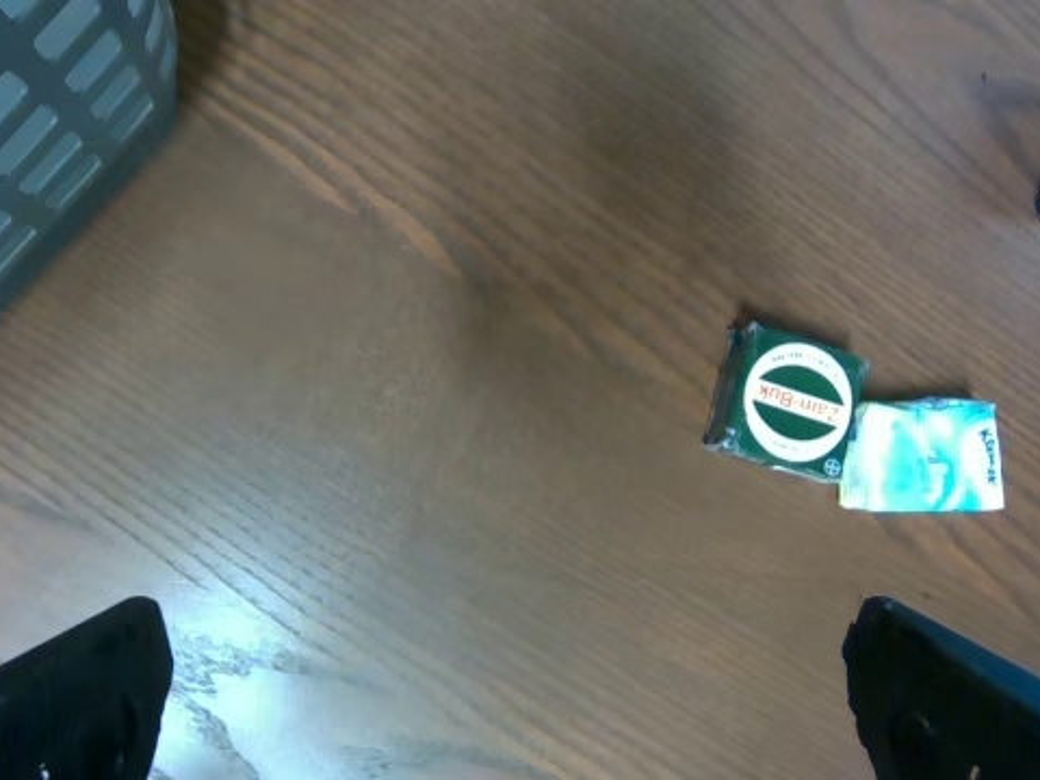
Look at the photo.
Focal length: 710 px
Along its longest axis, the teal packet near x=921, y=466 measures 7.6 cm.
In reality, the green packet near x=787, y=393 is 6.3 cm wide.
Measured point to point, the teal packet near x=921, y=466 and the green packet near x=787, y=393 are 7.4 cm apart.
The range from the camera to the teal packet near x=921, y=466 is 33.2 cm.
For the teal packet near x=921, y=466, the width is 5.3 cm.
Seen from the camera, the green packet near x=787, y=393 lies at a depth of 33.1 cm.
